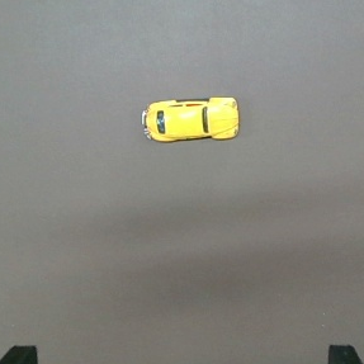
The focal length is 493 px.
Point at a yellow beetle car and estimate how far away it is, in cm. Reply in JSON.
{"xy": [189, 121], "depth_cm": 55.4}
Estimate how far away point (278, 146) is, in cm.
58.7
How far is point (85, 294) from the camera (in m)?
0.612
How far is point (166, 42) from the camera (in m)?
0.565
